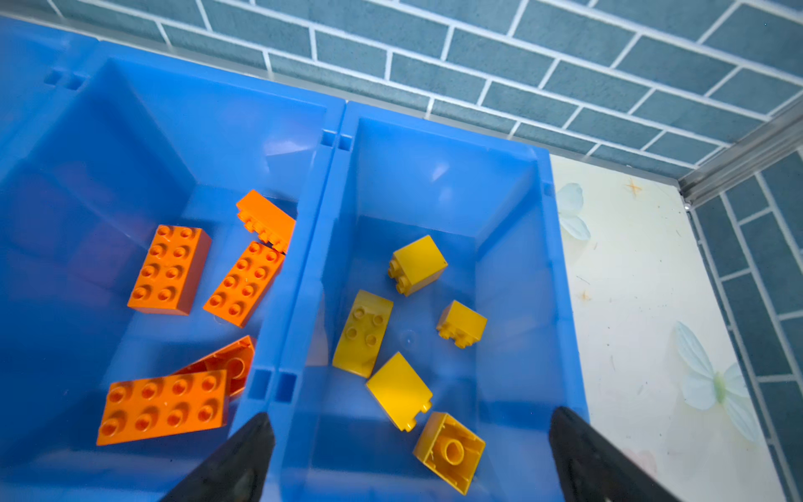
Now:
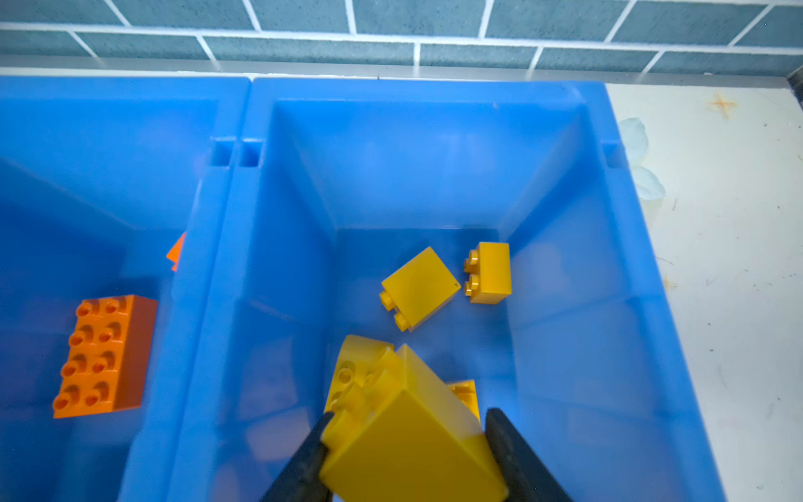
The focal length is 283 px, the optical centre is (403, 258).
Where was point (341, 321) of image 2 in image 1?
[353, 280]
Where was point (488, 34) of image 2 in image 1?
[484, 104]
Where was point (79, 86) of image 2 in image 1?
[234, 78]
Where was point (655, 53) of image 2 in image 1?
[594, 144]
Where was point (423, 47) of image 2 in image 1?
[436, 101]
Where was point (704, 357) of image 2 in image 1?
[603, 350]
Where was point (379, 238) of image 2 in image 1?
[389, 227]
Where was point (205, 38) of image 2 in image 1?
[269, 54]
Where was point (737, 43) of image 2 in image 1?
[645, 150]
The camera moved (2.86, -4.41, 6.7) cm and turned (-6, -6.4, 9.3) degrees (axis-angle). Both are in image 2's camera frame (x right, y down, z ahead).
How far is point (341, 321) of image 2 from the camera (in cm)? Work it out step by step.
Same point in image 1: (353, 280)
Lens distortion: small
With the camera's turn undone = (353, 280) rotated by (6, 6.4, -9.3) degrees = (387, 255)
Parallax in y = 255 - 321 = -66 px
Pixels from centre = 255 - 258 = -3 px
Depth = (focal length * move down - pixels from centre * move ahead) / parallax = (283 * (-4.41) - (-3) * 6.7) / (-66) = (-1248.03 - (-20.1)) / (-66) = -1227.93 / (-66) = 18.6 cm
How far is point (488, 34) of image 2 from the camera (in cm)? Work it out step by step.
Same point in image 1: (484, 104)
Lens distortion: small, but non-square pixels can throw off triangulation
Depth by eye ≈ 27.3 cm
